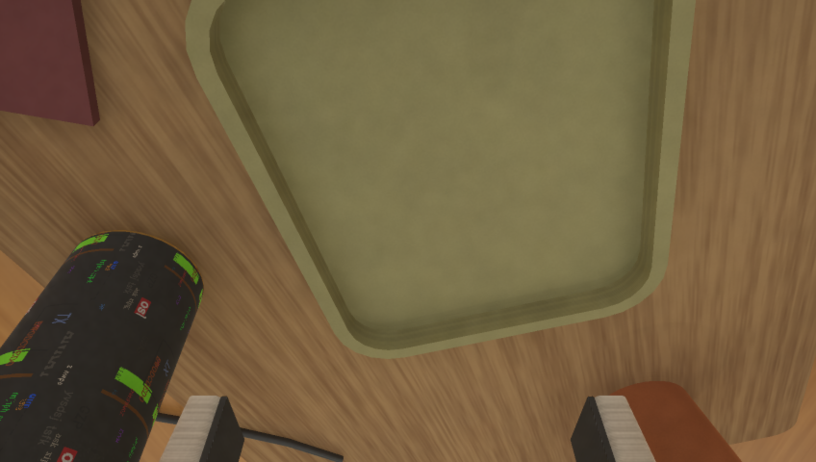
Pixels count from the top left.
[INFO] the tray at (456, 154) axial distance ahead of gripper: 91 mm
[INFO] the tray at (456, 154) offset from gripper (L/R): Right 18 mm
[INFO] the can at (97, 351) side relative to gripper (left/right): Left
